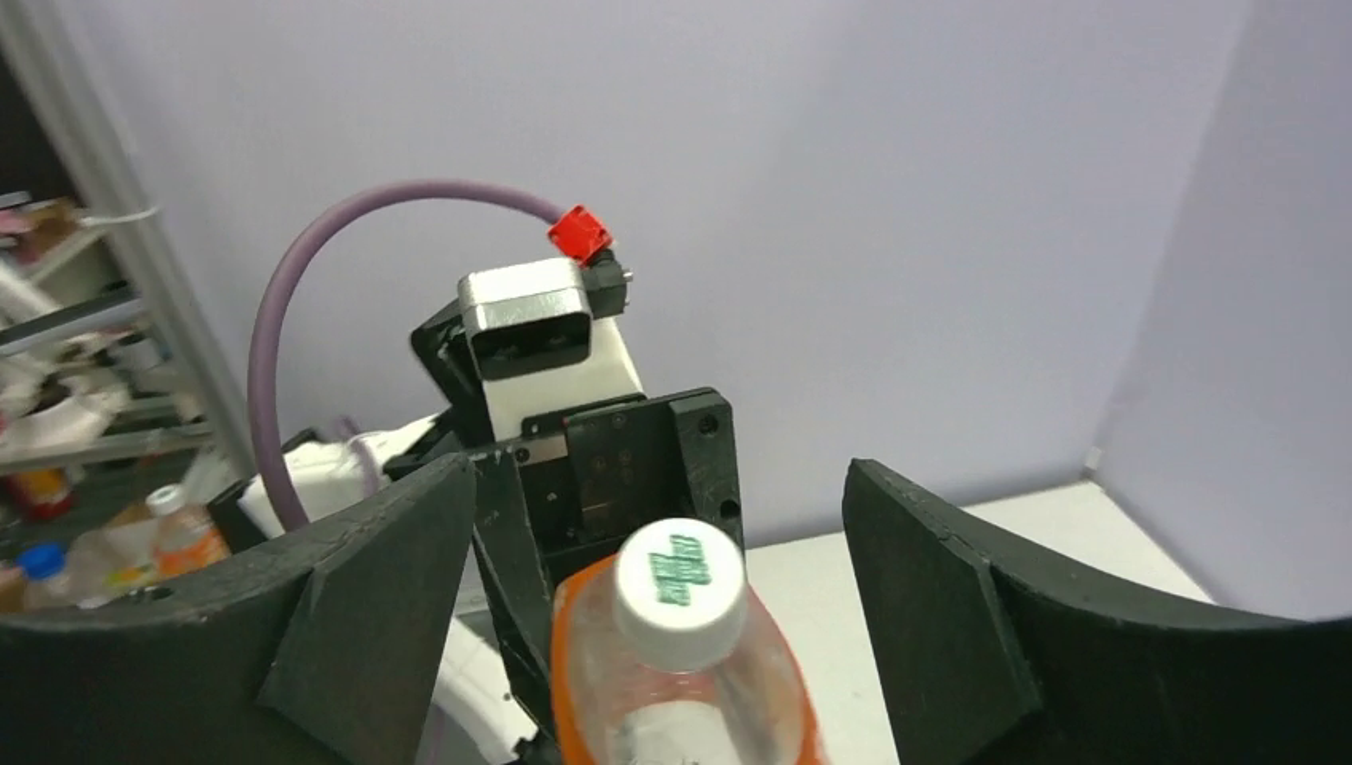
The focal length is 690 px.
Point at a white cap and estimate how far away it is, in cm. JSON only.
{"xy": [678, 566], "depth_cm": 15.8}
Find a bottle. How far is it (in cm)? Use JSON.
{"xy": [687, 612], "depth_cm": 15.1}
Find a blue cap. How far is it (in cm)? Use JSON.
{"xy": [40, 558], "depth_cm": 64.6}
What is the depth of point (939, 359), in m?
0.810
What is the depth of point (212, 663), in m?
0.064
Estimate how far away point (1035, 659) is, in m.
0.072
